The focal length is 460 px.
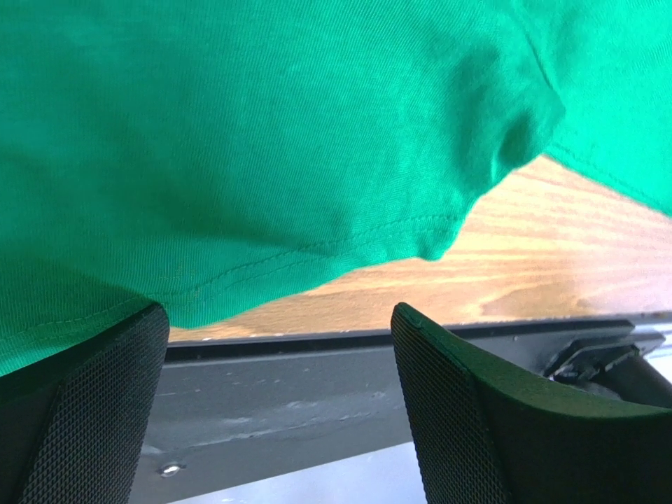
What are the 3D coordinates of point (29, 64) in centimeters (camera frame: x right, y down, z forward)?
(-6.0, -3.7, 8.4)

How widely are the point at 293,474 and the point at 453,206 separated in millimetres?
225

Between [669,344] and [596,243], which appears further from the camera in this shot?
[669,344]

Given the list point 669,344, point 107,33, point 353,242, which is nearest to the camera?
point 107,33

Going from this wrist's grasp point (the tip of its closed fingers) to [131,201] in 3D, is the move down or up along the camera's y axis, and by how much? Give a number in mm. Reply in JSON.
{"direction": "up", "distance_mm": 34}

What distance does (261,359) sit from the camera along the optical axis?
0.655 feet

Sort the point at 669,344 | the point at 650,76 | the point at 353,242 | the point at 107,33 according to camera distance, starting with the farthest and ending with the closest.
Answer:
the point at 669,344 > the point at 650,76 > the point at 353,242 > the point at 107,33

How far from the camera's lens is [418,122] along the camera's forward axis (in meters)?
0.144

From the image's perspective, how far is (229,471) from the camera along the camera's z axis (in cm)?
25.6

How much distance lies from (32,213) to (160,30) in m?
0.054

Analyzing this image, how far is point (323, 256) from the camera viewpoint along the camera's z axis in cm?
16.0

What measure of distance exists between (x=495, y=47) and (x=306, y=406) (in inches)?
7.63

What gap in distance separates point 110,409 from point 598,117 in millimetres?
196

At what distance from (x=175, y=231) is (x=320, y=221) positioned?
4.7 centimetres

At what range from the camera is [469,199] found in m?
0.176

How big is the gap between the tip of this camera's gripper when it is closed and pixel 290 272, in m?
0.018

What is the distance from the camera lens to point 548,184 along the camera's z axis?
0.205 metres

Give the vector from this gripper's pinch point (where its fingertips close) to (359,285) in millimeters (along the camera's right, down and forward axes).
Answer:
(29, -6, 45)

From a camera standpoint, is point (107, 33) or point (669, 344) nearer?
point (107, 33)

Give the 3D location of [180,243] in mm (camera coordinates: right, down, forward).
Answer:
(-46, -2, 132)

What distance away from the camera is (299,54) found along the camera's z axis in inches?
4.35

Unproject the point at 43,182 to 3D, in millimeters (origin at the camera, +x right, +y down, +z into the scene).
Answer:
(-69, -17, 101)

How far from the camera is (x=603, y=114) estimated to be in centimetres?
18.5

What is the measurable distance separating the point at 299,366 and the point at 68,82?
16.1 centimetres

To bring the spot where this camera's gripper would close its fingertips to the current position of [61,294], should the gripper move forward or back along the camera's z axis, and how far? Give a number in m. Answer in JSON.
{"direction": "back", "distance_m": 0.026}

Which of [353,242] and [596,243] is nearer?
[353,242]

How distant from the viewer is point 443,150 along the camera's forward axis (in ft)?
0.510
